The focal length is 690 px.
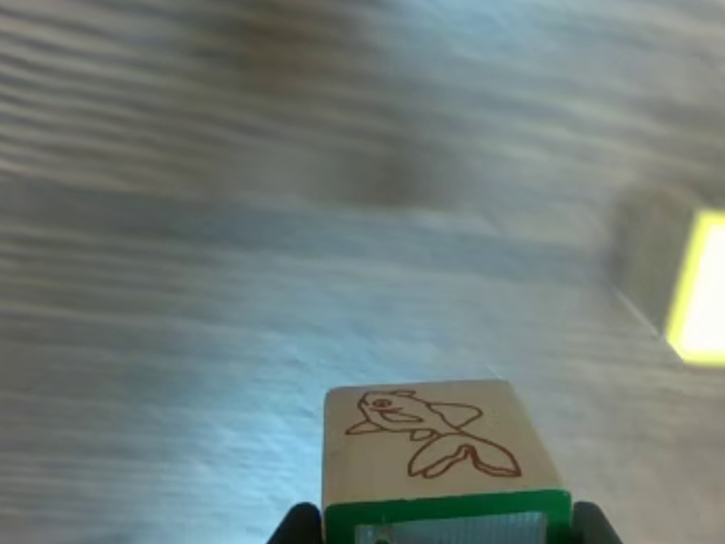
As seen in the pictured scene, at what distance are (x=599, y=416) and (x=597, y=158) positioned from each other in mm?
70

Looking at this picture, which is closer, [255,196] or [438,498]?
[438,498]

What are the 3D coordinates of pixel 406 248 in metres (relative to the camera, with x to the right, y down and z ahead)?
(0.011, -0.005, 0.160)

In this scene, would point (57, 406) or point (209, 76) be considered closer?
point (209, 76)

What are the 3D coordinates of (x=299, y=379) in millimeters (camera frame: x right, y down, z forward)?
(-15, 27, 170)

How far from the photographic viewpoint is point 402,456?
0.083 meters

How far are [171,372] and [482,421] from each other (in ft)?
0.329

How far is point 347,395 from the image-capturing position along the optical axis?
0.324ft

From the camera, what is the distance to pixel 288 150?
152 mm

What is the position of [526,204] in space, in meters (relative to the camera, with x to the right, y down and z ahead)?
(0.038, -0.016, 0.157)

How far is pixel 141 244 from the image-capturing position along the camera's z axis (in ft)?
0.518

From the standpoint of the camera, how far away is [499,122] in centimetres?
15.1

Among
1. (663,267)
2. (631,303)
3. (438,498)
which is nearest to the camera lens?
(438,498)

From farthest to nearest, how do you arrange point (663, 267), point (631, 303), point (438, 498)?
point (631, 303) → point (663, 267) → point (438, 498)

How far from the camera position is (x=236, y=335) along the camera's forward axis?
0.166 meters

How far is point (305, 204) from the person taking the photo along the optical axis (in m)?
0.156

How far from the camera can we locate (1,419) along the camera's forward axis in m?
0.171

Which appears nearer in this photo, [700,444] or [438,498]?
[438,498]

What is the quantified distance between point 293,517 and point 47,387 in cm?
10.4

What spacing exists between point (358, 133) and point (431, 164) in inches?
0.70

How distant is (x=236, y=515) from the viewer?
0.602 ft

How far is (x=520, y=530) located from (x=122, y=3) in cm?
12.4
